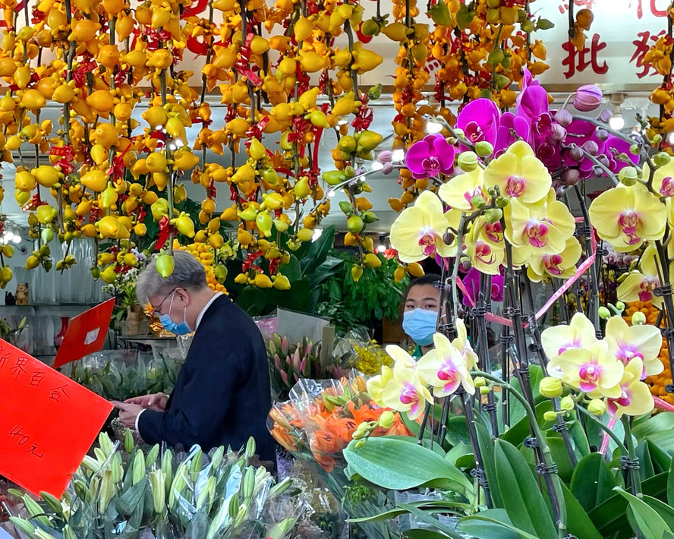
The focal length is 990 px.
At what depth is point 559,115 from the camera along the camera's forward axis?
1.05 metres

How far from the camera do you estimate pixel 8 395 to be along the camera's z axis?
1382 mm

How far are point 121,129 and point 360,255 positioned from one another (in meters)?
0.55

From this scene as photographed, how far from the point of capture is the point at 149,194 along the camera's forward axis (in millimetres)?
2105

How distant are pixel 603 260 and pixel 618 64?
10.9 feet

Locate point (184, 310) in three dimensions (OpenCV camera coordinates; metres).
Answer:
(-0.44, 0.12, 2.83)

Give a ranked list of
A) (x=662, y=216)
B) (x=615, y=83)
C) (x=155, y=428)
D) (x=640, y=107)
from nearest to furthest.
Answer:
(x=662, y=216)
(x=155, y=428)
(x=615, y=83)
(x=640, y=107)

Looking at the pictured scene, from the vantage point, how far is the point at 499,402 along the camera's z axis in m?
1.27

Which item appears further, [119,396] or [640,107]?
[640,107]

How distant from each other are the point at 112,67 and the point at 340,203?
21.4 inches

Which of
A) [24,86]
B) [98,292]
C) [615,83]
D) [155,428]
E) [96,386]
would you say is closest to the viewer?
[24,86]

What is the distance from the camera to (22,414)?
4.54 feet

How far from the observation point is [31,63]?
4.25 m

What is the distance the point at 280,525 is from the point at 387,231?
246 inches

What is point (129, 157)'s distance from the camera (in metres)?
2.04

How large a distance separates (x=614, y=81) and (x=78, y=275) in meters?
3.53

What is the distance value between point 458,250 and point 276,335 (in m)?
2.69

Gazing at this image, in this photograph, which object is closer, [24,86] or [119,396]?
[24,86]

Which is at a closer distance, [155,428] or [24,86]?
[24,86]

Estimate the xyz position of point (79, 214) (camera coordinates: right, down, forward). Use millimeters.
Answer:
(-580, -124, 2239)

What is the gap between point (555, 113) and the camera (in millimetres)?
1067

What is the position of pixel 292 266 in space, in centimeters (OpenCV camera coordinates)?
(-20, -1, 448)

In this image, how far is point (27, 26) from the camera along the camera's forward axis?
2127mm
